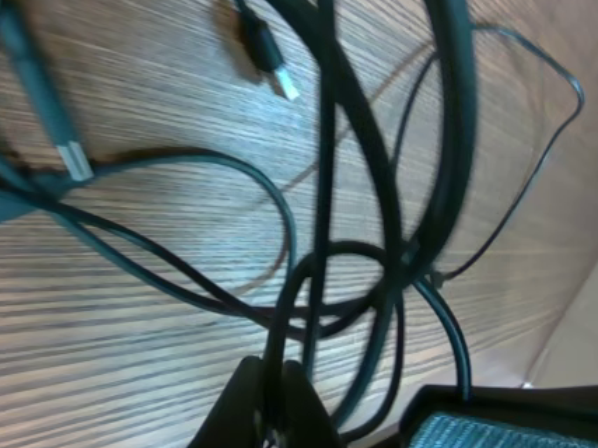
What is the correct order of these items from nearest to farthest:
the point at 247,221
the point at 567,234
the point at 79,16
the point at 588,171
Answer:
the point at 79,16 → the point at 247,221 → the point at 588,171 → the point at 567,234

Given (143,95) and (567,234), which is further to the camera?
(567,234)

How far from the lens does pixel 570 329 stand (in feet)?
2.547

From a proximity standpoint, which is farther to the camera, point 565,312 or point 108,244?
point 565,312

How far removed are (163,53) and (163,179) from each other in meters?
0.045

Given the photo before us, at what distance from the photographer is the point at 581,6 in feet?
1.034

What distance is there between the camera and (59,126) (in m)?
0.125

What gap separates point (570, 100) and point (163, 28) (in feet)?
1.167

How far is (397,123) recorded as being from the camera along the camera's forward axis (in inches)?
9.51

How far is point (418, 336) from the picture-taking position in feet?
1.305

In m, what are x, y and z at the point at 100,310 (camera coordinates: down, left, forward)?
(0.033, 0.077, 0.173)

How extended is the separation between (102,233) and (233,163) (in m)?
0.056

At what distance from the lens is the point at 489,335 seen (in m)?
0.540

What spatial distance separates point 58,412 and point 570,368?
82.6 centimetres

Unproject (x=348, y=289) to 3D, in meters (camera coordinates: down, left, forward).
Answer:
(0.040, -0.030, 0.281)

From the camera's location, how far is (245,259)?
0.213 meters

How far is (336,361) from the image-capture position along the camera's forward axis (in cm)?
32.0

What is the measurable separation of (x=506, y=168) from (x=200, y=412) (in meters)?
0.280

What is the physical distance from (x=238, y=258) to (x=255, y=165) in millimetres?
46

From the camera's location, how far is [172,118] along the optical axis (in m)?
0.157

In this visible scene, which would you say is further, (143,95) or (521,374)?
(521,374)

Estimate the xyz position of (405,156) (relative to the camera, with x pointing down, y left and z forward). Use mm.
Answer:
(-38, -60, 260)

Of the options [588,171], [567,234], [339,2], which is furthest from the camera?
[567,234]
